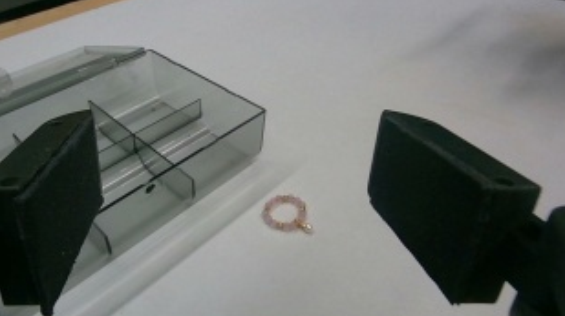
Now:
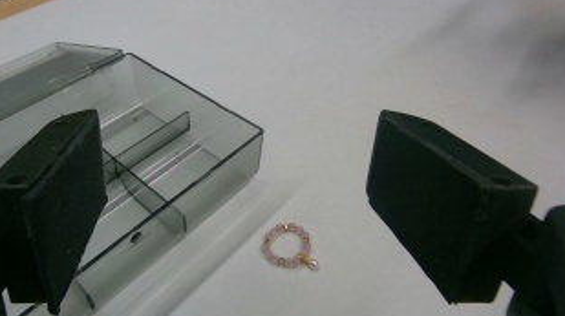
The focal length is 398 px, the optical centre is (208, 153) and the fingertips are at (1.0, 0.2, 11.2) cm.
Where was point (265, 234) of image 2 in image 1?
[265, 203]
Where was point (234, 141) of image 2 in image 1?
[239, 119]
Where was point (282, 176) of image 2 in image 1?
[285, 157]
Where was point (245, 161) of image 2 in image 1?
[249, 135]
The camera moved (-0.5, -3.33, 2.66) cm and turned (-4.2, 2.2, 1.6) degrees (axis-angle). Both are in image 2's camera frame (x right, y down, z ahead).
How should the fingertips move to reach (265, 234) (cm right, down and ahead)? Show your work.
In image 1: (265, 203)
Lens distortion: small
Corrected for the turn = (265, 203) rotated by (4.2, -2.2, -1.6) degrees = (250, 172)
Disparity in y = 172 - 234 = -62 px
Pixels from centre = 172 - 153 = 19 px
Depth = (focal length × move down - pixels from centre × move ahead) / disparity = (398 × (-3.33) - 19 × 2.66) / (-62) = (-1325.34 - 50.54) / (-62) = -1375.88 / (-62) = 22.2 cm
Right of the camera = (x - centre x) × depth / focal length = (265 - 208) × 22.2 / 398 = 3.2 cm
Down from the camera = (y - centre y) × depth / focal length = (234 - 153) × 22.2 / 398 = 4.5 cm
Offset = (right, down, depth) - fingertips = (3.2, 4.5, 22.2) - (1.0, 0.2, 11.2) = (2.2, 4.3, 11.0) cm
Between the fingers? no
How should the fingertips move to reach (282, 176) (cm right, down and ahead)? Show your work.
In image 1: (285, 157)
Lens distortion: small
Corrected for the turn = (285, 157) rotated by (4.2, -2.2, -1.6) degrees = (269, 126)
Disparity in y = 126 - 176 = -50 px
Pixels from centre = 126 - 153 = -27 px
Depth = (focal length × move down - pixels from centre × move ahead) / disparity = (398 × (-3.33) - (-27) × 2.66) / (-50) = (-1325.34 - (-71.82)) / (-50) = -1253.52 / (-50) = 25.1 cm
Right of the camera = (x - centre x) × depth / focal length = (282 - 208) × 25.1 / 398 = 4.7 cm
Down from the camera = (y - centre y) × depth / focal length = (176 - 153) × 25.1 / 398 = 1.5 cm
Offset = (right, down, depth) - fingertips = (4.7, 1.5, 25.1) - (1.0, 0.2, 11.2) = (3.7, 1.3, 13.9) cm
Between the fingers? no
